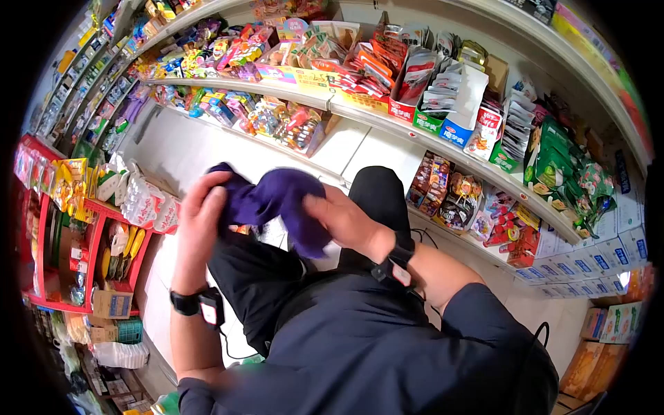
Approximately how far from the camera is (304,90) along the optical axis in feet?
1.90

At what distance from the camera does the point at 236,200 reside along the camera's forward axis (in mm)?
261

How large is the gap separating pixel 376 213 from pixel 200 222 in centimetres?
37.1

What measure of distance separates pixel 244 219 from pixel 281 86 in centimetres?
57.2

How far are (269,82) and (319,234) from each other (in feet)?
2.10

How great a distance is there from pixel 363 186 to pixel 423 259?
0.883 feet

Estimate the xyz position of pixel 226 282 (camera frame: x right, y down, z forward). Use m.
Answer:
(-0.270, 0.175, 0.452)

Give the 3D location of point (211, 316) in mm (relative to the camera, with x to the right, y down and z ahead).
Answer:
(-183, 154, 244)

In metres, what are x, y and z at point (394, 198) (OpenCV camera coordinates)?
(0.141, -0.032, 0.510)

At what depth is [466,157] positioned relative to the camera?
44.2 cm

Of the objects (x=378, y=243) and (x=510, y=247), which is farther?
(x=510, y=247)

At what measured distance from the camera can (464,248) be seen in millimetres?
861

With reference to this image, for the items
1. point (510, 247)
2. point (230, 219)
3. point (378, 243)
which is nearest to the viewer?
point (230, 219)

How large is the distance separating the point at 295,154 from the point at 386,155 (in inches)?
16.29

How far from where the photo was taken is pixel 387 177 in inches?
20.56

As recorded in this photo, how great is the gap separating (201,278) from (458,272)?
398mm

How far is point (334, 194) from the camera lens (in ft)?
0.90

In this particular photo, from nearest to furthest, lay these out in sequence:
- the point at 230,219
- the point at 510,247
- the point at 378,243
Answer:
the point at 230,219, the point at 378,243, the point at 510,247

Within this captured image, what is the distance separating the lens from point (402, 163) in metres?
0.91

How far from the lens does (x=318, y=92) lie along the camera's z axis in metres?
0.55

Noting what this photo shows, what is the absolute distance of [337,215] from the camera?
0.832 feet
